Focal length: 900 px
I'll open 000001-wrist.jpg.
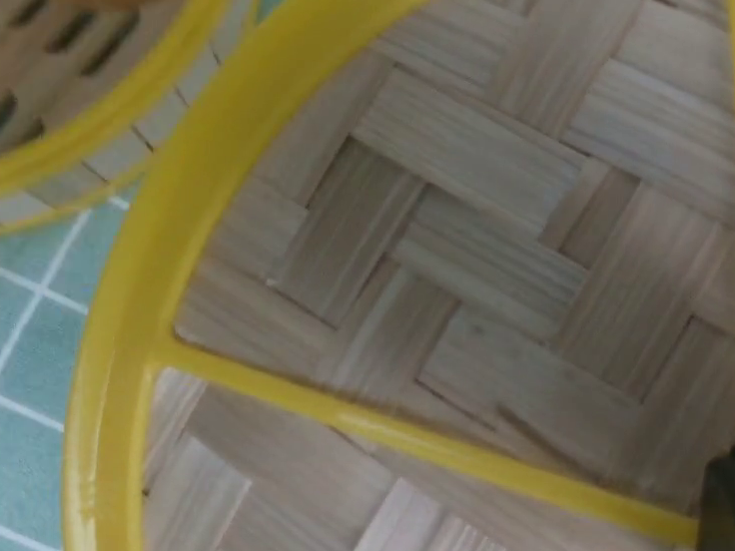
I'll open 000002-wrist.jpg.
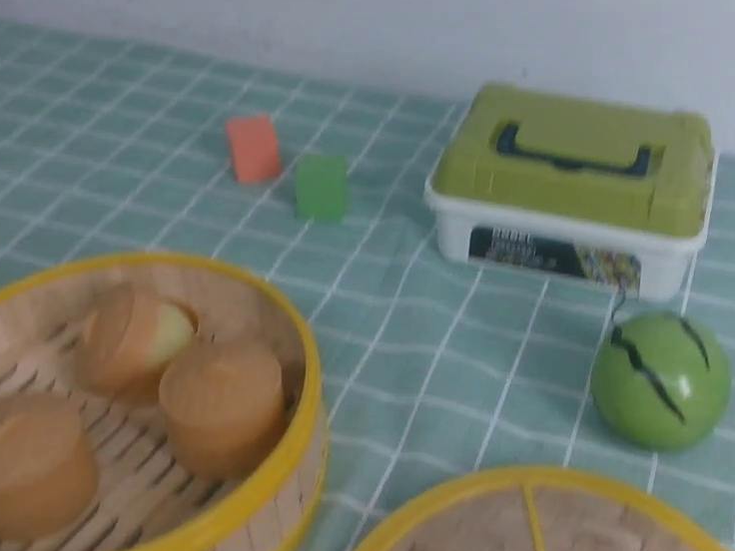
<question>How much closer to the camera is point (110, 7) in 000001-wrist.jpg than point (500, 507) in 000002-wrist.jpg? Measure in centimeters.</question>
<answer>14.3</answer>
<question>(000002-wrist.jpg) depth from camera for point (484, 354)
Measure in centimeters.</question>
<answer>58.0</answer>
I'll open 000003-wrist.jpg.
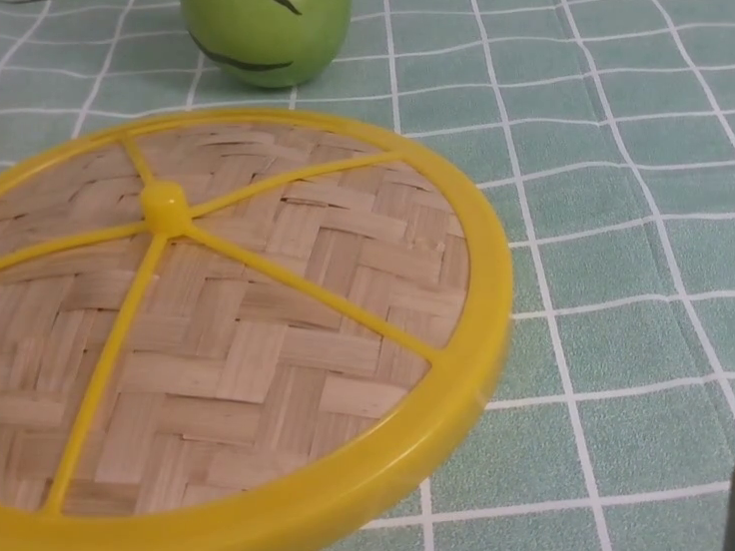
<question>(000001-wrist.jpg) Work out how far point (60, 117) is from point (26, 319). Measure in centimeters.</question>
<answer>7.2</answer>
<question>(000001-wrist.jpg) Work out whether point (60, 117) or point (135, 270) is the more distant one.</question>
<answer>point (60, 117)</answer>
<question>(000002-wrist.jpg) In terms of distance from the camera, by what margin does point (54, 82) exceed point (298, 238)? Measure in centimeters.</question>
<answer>22.8</answer>
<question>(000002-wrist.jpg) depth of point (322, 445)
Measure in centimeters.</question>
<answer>49.5</answer>
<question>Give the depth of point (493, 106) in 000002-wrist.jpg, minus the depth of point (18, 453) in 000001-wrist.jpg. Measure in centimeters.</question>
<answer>34.6</answer>
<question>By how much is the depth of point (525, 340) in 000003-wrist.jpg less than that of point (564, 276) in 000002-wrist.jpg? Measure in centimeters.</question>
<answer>32.4</answer>
